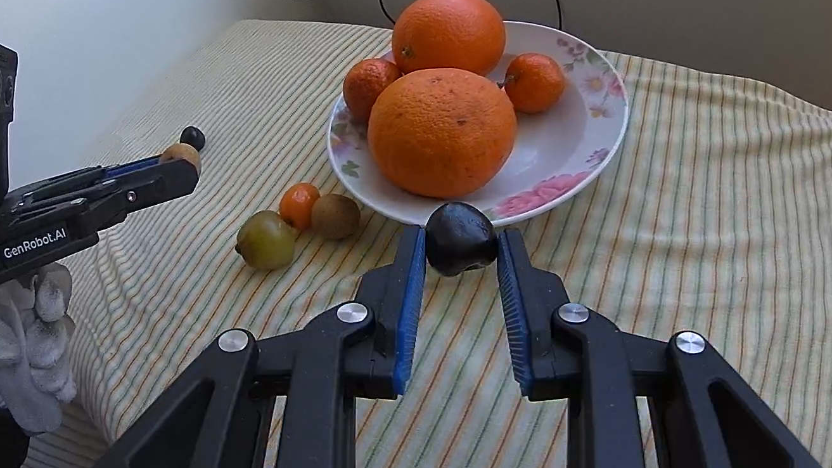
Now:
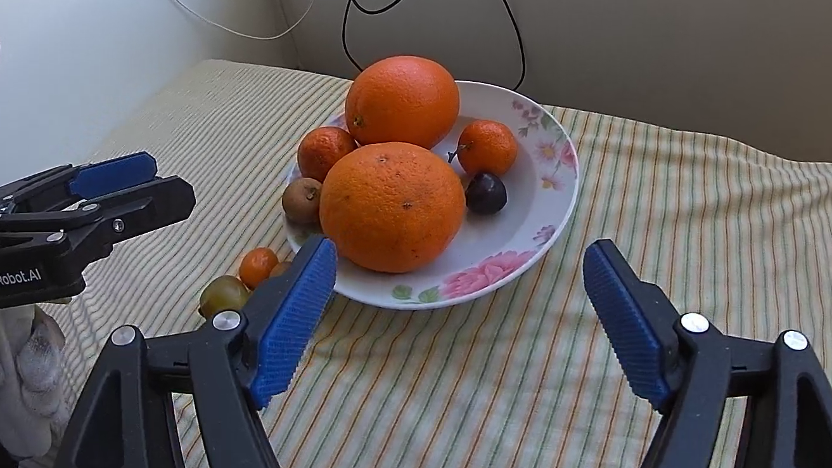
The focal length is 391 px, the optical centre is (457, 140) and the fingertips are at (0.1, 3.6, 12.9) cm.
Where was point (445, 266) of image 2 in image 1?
[498, 187]
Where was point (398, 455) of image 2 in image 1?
[446, 393]
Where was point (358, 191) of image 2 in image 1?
[411, 109]
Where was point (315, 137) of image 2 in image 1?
[362, 67]
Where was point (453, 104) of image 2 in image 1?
[500, 37]
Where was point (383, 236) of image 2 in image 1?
[436, 153]
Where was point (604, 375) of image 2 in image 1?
[660, 303]
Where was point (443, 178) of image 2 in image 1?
[496, 97]
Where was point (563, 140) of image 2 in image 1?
[609, 73]
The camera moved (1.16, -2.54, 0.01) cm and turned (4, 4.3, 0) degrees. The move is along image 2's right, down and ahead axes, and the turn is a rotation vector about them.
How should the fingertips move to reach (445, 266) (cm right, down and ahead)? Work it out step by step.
In image 1: (498, 187)
Lens distortion: too large to triangulate
Depth ≈ 19.1 cm
Right of the camera ≈ -0.6 cm
Down from the camera ≈ 6.4 cm
Offset = (right, down, depth) − fingertips = (-0.6, 6.4, 19.1) − (0.1, 3.6, 12.9) = (-0.7, 2.8, 6.2) cm
If I closed now, would that point be between the fingertips? no
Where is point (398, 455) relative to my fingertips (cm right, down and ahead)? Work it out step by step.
In image 1: (446, 393)
Lens distortion: too large to triangulate
Depth ≈ 12.9 cm
Right of the camera ≈ -2.6 cm
Down from the camera ≈ 13.9 cm
Offset = (right, down, depth) − fingertips = (-2.6, 13.9, 12.9) − (0.1, 3.6, 12.9) = (-2.7, 10.3, 0.0) cm
If I closed now, would that point be between the fingertips? no
